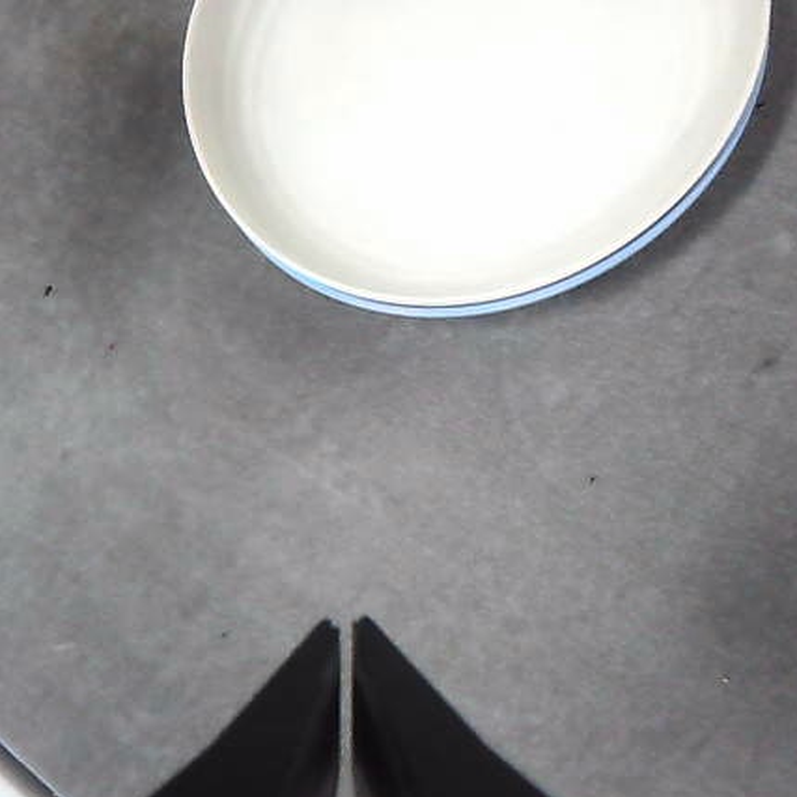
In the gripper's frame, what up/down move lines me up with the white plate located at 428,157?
up: 0.059 m
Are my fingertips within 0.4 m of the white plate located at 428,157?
yes
